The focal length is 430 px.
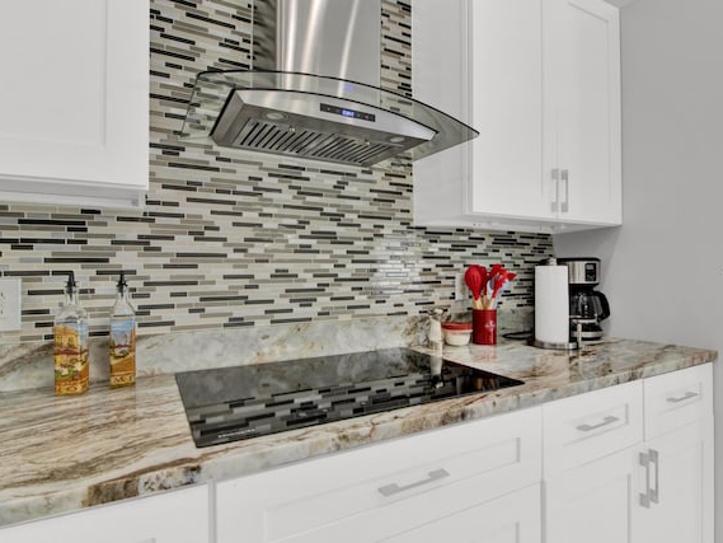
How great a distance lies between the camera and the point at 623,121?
191cm

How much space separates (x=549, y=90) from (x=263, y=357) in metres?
1.46

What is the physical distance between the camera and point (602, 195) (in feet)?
6.05

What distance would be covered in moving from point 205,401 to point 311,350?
0.50 m

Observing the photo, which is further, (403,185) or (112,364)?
(403,185)

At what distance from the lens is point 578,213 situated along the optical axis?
176 centimetres

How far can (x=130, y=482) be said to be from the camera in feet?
2.14

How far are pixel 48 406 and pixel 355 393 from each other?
2.31 ft

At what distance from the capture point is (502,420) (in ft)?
3.49

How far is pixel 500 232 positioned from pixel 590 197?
39 cm

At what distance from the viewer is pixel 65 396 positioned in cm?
104

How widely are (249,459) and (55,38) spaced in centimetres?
91

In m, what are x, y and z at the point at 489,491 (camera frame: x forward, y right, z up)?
(1.04, 0.31, -0.53)

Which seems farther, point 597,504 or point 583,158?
point 583,158

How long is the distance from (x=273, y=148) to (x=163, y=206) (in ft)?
1.22

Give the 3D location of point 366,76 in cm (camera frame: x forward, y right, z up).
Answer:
(135, 2, 61)

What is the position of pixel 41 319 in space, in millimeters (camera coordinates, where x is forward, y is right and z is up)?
(1108, -831, -125)

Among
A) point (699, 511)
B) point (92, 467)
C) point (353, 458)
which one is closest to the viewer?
point (92, 467)

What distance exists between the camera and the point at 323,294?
1512 mm

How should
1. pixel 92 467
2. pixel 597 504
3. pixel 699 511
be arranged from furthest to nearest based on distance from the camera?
pixel 699 511, pixel 597 504, pixel 92 467

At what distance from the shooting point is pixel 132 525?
671 mm

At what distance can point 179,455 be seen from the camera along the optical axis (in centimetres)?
73

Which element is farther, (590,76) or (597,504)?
(590,76)
